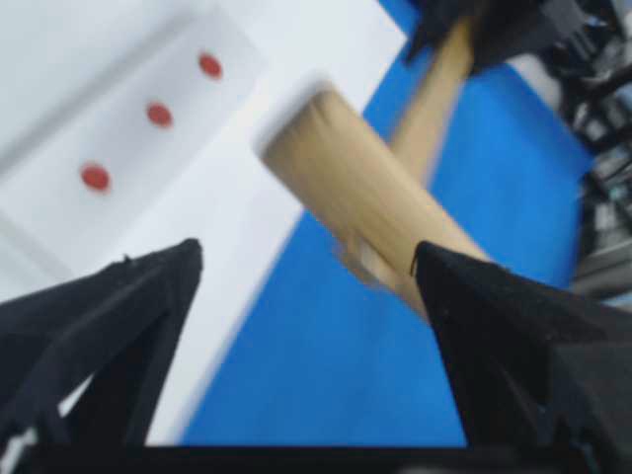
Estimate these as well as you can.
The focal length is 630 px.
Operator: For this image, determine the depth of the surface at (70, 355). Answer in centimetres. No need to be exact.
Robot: The surface at (70, 355) sits about 9 centimetres away.
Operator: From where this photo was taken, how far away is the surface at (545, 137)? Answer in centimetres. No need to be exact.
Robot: I'd say 75 centimetres.
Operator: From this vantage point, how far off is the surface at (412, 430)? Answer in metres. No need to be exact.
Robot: It's 0.44 metres away.
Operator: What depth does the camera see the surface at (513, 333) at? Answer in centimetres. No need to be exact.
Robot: It's 10 centimetres away.
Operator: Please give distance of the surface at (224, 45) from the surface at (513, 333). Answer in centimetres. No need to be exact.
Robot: I get 37 centimetres.
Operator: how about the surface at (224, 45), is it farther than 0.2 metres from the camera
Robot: yes
